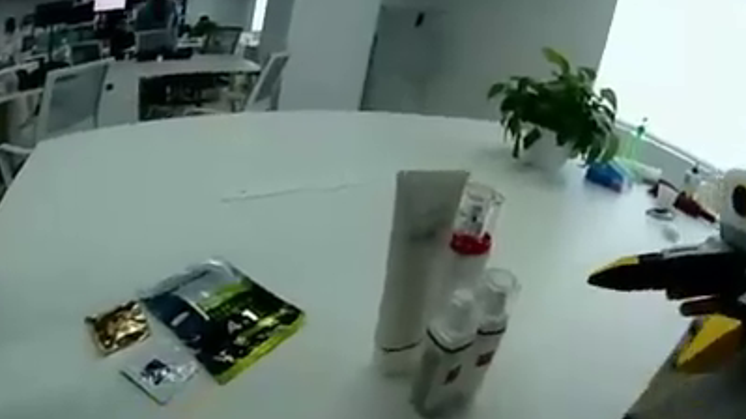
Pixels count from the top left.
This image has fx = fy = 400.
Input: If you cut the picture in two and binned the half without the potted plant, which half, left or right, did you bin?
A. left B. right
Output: A.
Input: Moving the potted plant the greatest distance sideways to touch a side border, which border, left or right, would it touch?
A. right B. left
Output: B.
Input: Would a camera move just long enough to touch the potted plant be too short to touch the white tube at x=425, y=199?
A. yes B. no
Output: B.
